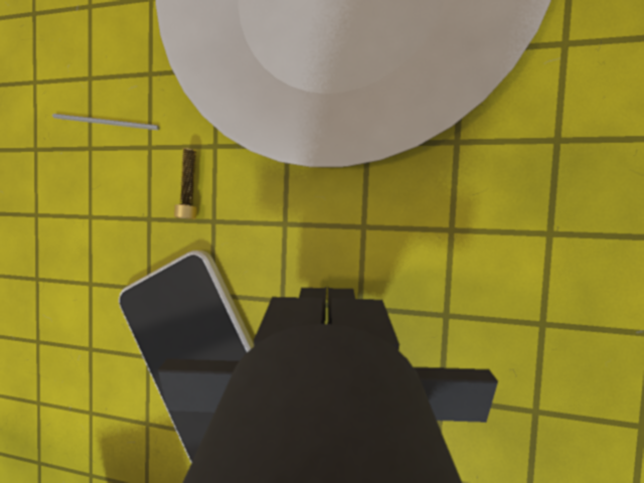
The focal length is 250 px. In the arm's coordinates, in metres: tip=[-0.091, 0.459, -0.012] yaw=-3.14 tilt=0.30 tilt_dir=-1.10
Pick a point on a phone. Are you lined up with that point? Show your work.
Phone: pixel (184, 326)
Spot straight below the gripper: (329, 299)
Error right in the picture: about -0.091 m
Error up in the picture: about -0.021 m
Picture right, in the arm's axes = (cos(yaw), sin(yaw)) = (cos(-3.14), sin(-3.14)) = (-1.000, -0.002)
Picture up, in the arm's axes = (-sin(yaw), cos(yaw)) = (0.002, -1.000)
Move = error right * picture right + error up * picture up = -0.091 * (-1.000, -0.002) + (-0.021) * (0.002, -1.000) = (0.091, 0.021) m
Target = tip + move = (-0.091, 0.459) + (0.091, 0.021) = (0.000, 0.480) m
Distance to move = sqrt(0.091^2 + 0.021^2) = 0.093 m
Lined up (within 0.02 m)? 0.093 >= 0.02, so no
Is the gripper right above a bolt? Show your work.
Bolt: pixel (186, 186)
Spot straight below the gripper: (329, 299)
Error right in the picture: about -0.089 m
Error up in the picture: about 0.067 m
Picture right, in the arm's axes = (cos(yaw), sin(yaw)) = (cos(-3.14), sin(-3.14)) = (-1.000, -0.002)
Picture up, in the arm's axes = (-sin(yaw), cos(yaw)) = (0.002, -1.000)
Move = error right * picture right + error up * picture up = -0.089 * (-1.000, -0.002) + 0.067 * (0.002, -1.000) = (0.089, -0.067) m
Target = tip + move = (-0.091, 0.459) + (0.089, -0.067) = (-0.002, 0.392) m
Distance to move = sqrt(0.089^2 + (-0.067)^2) = 0.111 m
Lined up (within 0.02 m)? 0.111 >= 0.02, so no
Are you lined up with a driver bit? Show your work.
Driver bit: pixel (107, 122)
Spot straight below the gripper: (329, 299)
Error right in the picture: about -0.153 m
Error up in the picture: about 0.112 m
Picture right, in the arm's axes = (cos(yaw), sin(yaw)) = (cos(-3.14), sin(-3.14)) = (-1.000, -0.002)
Picture up, in the arm's axes = (-sin(yaw), cos(yaw)) = (0.002, -1.000)
Move = error right * picture right + error up * picture up = -0.153 * (-1.000, -0.002) + 0.112 * (0.002, -1.000) = (0.153, -0.112) m
Target = tip + move = (-0.091, 0.459) + (0.153, -0.112) = (0.062, 0.347) m
Distance to move = sqrt(0.153^2 + (-0.112)^2) = 0.190 m
Lined up (within 0.02 m)? 0.190 >= 0.02, so no
